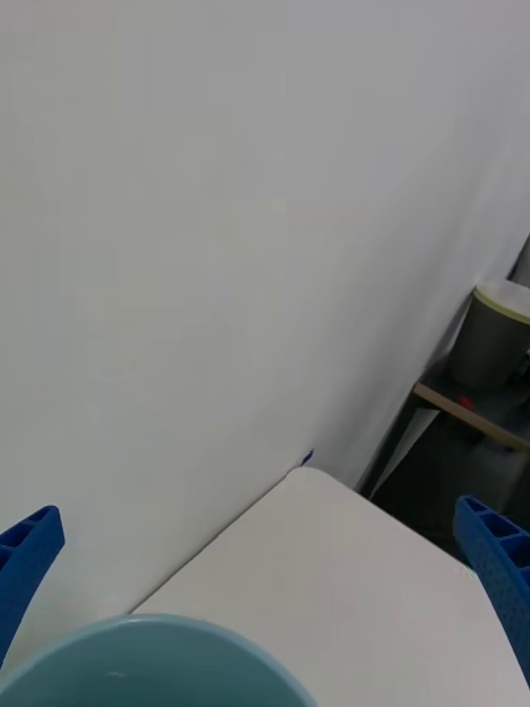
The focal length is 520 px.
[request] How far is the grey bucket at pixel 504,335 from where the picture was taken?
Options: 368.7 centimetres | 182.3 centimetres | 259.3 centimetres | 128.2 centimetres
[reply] 128.2 centimetres
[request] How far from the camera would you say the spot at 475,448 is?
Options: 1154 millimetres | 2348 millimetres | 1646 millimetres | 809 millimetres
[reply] 2348 millimetres
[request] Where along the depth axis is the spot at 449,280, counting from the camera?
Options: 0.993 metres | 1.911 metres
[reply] 0.993 metres
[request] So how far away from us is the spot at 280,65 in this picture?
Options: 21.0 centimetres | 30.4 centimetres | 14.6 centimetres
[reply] 30.4 centimetres
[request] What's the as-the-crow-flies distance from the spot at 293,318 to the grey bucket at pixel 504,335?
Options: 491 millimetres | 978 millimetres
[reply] 978 millimetres
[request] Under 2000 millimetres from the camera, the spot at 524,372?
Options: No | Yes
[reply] Yes
